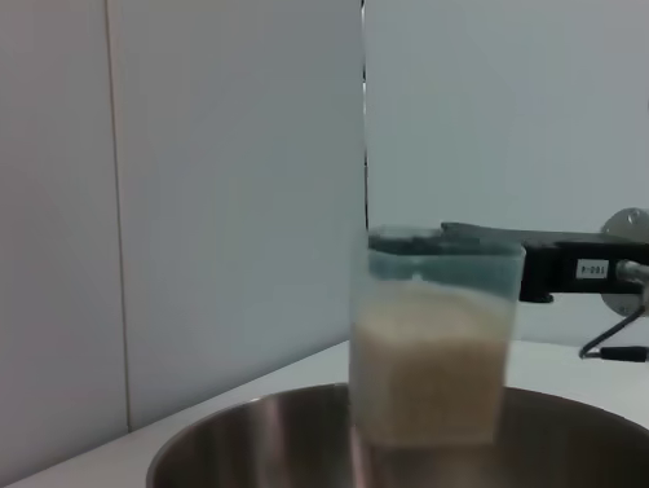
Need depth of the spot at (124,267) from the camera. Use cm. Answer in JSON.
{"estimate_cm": 63.7}
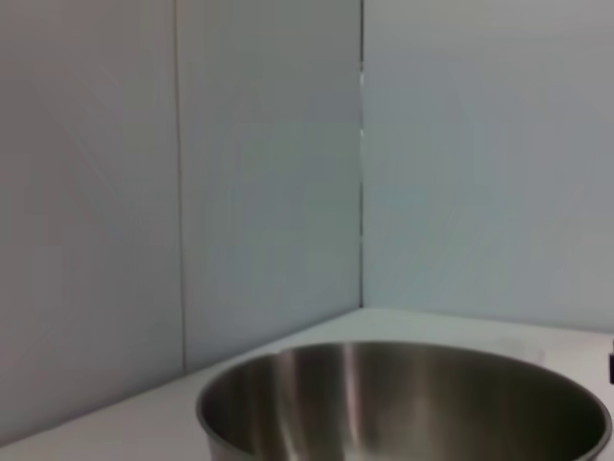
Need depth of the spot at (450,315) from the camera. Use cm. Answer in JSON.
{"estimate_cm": 90.8}
